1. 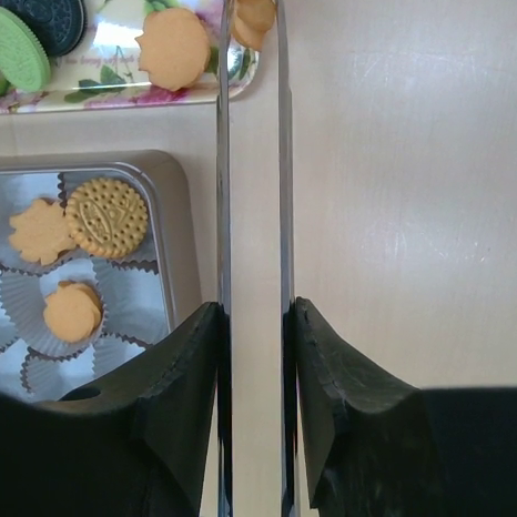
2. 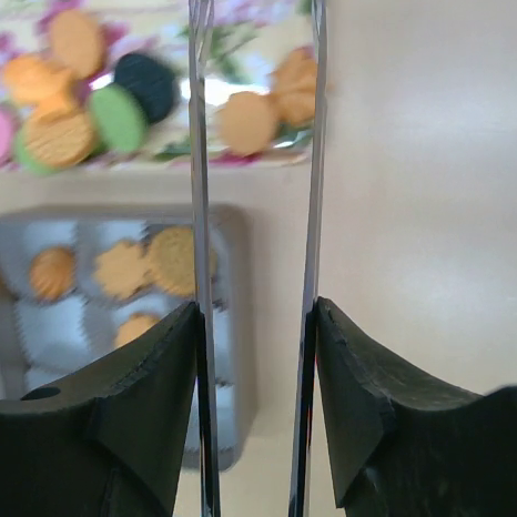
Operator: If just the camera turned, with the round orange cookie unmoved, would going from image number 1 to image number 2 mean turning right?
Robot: No.
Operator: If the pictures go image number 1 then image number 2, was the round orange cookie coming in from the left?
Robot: Yes.
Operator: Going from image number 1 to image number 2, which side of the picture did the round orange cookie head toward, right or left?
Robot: Right.
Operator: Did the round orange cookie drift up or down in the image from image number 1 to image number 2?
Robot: Up.
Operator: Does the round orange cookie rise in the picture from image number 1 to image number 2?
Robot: Yes.
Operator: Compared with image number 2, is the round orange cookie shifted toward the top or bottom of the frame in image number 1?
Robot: Bottom.
